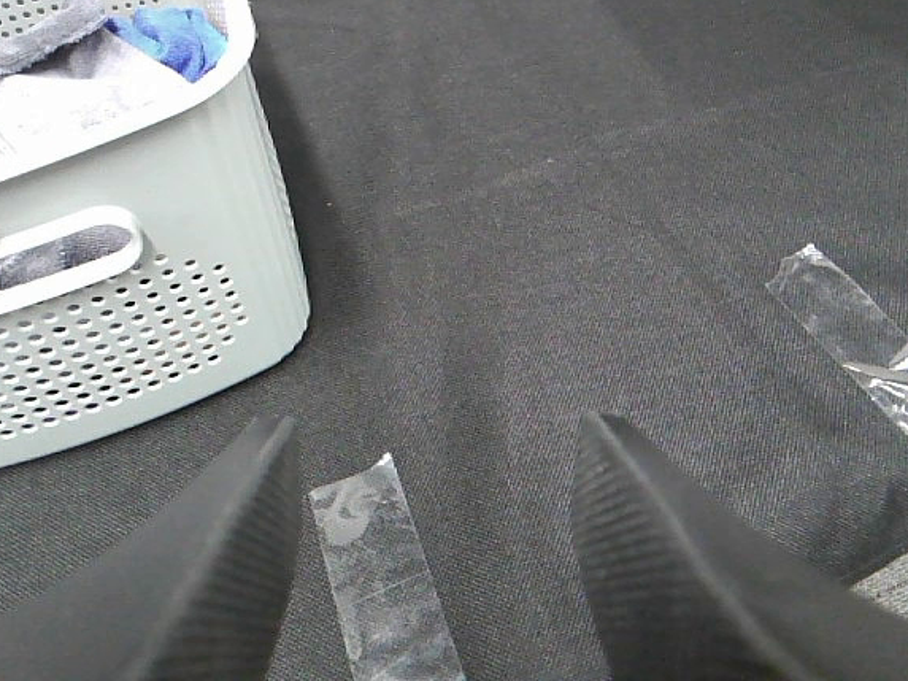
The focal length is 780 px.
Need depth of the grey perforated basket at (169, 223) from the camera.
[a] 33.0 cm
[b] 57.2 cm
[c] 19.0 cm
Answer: [a] 33.0 cm
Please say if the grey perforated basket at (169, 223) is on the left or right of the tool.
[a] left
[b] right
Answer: [a] left
